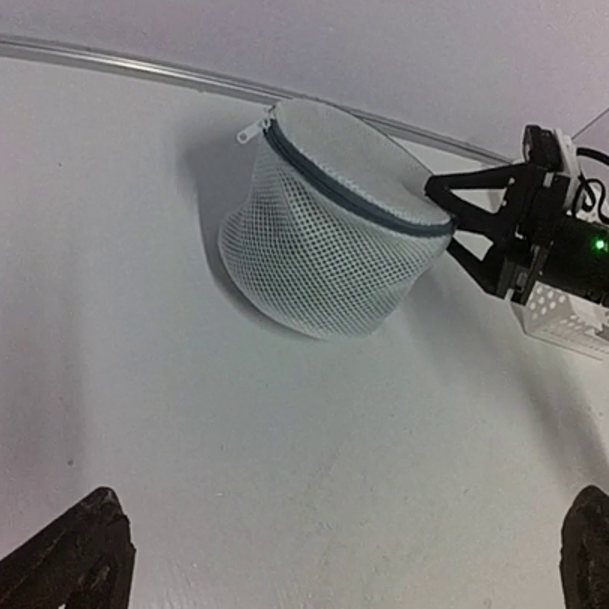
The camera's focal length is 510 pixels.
* **the bag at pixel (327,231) distance (gripper tips) (cm):** 25.7
